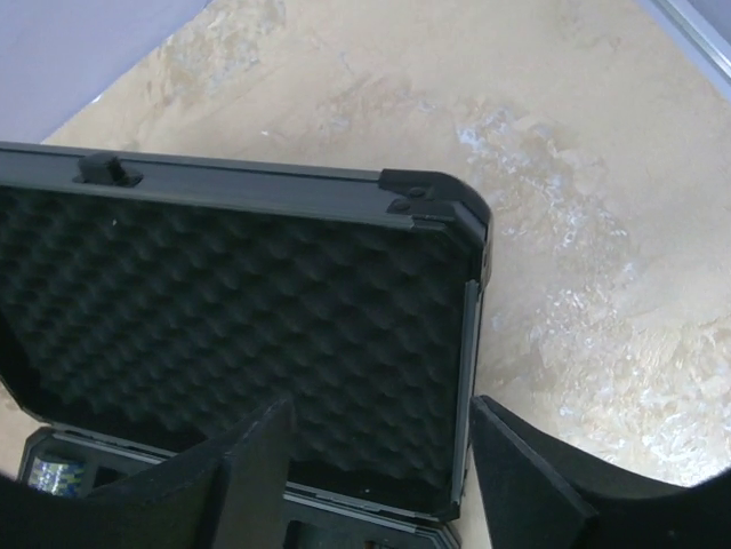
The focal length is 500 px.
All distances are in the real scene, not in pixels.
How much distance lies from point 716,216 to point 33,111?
570mm

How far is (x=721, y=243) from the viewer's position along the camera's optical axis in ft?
1.041

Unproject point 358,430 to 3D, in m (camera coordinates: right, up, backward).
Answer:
(-0.004, -0.095, -0.301)

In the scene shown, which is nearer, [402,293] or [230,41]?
[402,293]

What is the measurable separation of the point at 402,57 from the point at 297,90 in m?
0.092

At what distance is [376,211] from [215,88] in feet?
1.029

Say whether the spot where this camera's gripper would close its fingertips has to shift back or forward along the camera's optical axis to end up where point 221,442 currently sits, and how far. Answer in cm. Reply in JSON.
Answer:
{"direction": "back", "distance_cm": 4.8}

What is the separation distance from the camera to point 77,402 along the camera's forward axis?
1.229ft

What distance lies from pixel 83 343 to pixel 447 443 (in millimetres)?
249

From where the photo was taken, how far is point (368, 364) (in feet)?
0.889

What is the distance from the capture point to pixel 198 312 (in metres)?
0.291

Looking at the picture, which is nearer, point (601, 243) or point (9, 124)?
point (601, 243)

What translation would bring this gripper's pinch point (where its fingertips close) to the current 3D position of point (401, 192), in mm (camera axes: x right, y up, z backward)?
(11, 72, -64)

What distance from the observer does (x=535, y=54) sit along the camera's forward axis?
369 millimetres

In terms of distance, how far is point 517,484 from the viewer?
3.65 inches

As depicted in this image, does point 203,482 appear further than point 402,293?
No

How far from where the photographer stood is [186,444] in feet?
1.143

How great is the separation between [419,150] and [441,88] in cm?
5.2

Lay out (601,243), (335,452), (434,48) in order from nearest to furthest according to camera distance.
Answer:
(335,452)
(601,243)
(434,48)

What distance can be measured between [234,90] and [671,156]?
352 mm

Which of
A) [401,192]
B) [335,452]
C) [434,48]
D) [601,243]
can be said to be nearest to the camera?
[401,192]

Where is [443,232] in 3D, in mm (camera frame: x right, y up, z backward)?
(32, 17, -200)

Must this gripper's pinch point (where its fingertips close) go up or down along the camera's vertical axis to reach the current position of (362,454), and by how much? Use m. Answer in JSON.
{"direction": "down", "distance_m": 0.075}

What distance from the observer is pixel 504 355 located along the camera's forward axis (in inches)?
13.69

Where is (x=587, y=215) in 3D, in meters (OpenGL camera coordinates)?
(0.157, 0.042, -0.344)

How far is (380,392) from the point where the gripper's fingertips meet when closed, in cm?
13.6

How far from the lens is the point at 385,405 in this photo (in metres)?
0.283
